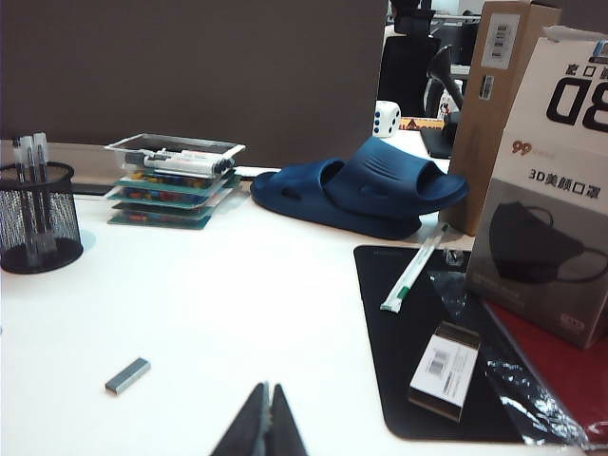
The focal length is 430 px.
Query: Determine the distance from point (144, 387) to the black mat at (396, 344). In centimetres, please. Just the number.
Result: 20.9
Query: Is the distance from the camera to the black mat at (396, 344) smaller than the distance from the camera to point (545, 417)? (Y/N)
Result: N
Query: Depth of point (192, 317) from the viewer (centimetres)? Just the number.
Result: 40.6
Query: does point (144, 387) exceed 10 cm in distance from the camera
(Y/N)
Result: Y
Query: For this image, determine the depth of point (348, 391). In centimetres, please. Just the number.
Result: 33.2
